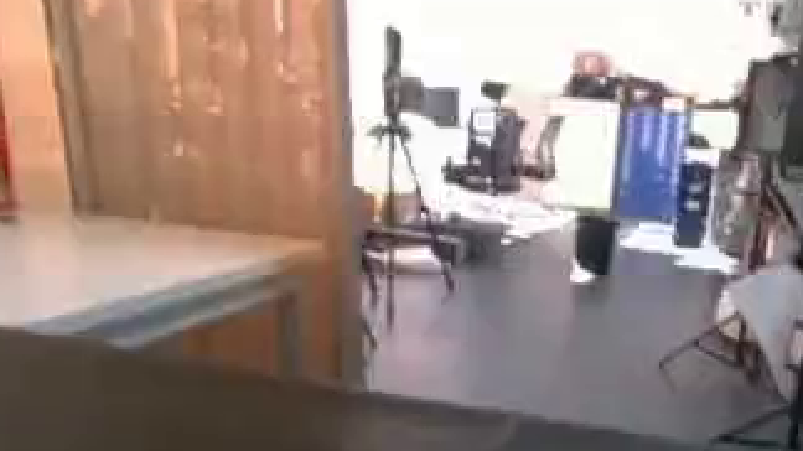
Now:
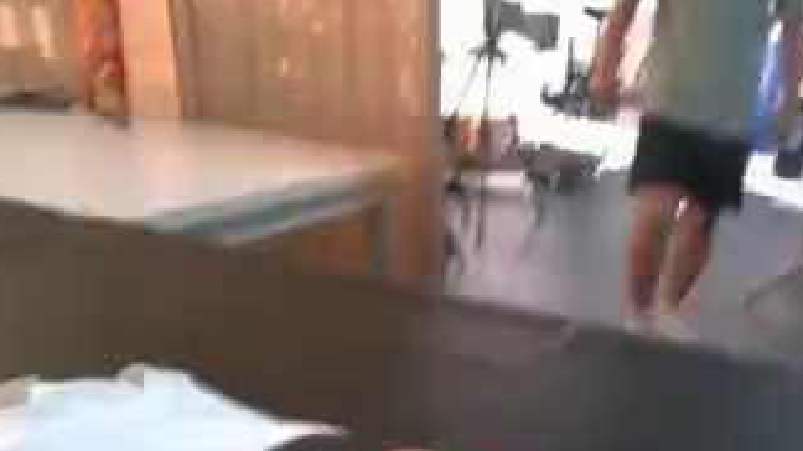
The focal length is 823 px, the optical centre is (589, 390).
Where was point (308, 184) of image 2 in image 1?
[220, 278]
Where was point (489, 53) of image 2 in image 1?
[391, 130]
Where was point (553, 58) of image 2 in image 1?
[455, 132]
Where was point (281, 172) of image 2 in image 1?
[191, 266]
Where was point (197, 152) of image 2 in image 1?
[95, 248]
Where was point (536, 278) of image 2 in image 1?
[450, 352]
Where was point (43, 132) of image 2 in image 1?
out of view
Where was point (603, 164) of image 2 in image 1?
[510, 232]
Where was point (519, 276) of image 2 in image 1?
[433, 351]
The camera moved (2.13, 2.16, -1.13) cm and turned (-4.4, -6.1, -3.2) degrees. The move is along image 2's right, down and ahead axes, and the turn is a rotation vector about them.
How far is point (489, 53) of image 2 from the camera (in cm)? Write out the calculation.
Match in image 1: (391, 130)
Lens distortion: small
Without the rotation = (391, 130) rotated by (4.4, 6.1, 3.2) degrees = (494, 56)
Shift in x = 494 - 489 = 5 px, too small to triangulate
Depth by eye: about 459.4 cm
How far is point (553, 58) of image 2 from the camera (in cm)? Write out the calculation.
Match in image 1: (455, 132)
Lens distortion: small
Without the rotation = (455, 132) rotated by (4.4, 6.1, 3.2) degrees = (558, 59)
Shift in x = 558 - 553 = 5 px, too small to triangulate
Depth by eye: about 662.2 cm
